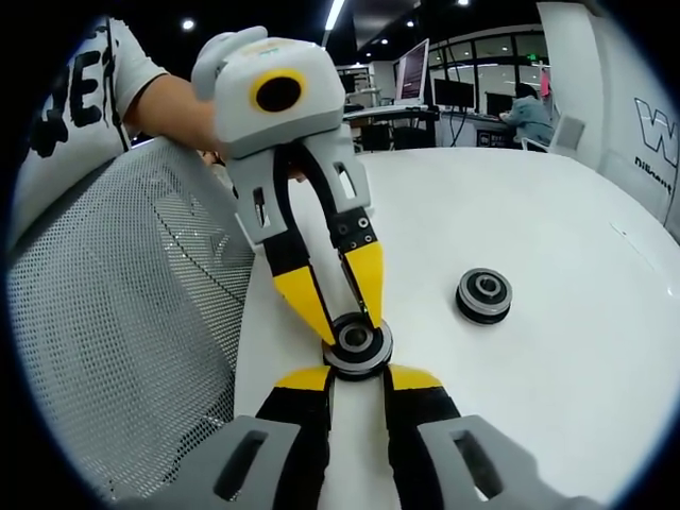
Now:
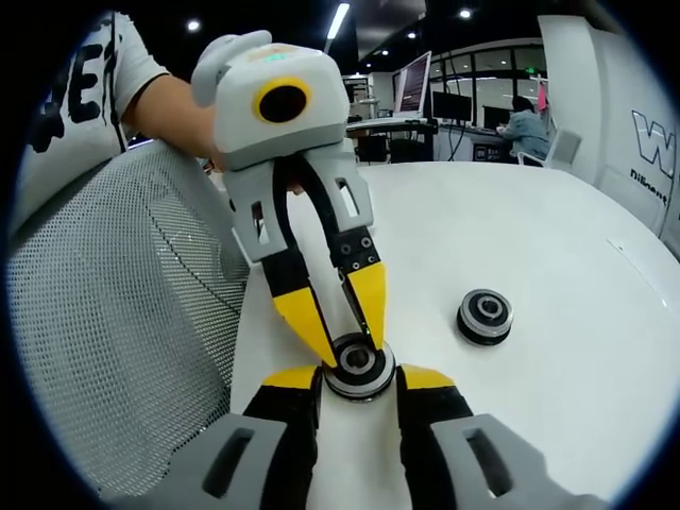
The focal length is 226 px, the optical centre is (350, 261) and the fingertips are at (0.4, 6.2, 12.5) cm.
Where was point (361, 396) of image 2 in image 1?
[359, 373]
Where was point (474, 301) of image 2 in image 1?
[472, 279]
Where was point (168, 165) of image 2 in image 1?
[171, 160]
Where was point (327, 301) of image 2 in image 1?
[329, 282]
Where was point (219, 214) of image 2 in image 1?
[223, 204]
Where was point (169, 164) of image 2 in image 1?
[172, 159]
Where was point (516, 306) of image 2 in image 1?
[516, 286]
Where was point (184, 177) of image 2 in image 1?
[187, 172]
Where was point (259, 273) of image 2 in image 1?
[261, 255]
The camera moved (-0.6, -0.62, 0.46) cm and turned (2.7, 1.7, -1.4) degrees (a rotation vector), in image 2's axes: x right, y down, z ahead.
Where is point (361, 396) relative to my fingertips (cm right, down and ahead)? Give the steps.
Match in image 1: (359, 373)
Lens distortion: too large to triangulate
Depth by eye ≈ 10.5 cm
Right of the camera ≈ 0.6 cm
Down from the camera ≈ 7.2 cm
Offset = (right, down, depth) - fingertips = (0.6, 7.2, 10.5) - (0.4, 6.2, 12.5) = (0.2, 1.0, -2.0) cm
Between the fingers? maybe
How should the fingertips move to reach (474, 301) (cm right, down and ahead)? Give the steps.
Match in image 1: (472, 279)
Lens distortion: too large to triangulate
Depth by eye ≈ 13.9 cm
Right of the camera ≈ 8.6 cm
Down from the camera ≈ 2.8 cm
Offset = (right, down, depth) - fingertips = (8.6, 2.8, 13.9) - (0.4, 6.2, 12.5) = (8.2, -3.4, 1.4) cm
Between the fingers? no
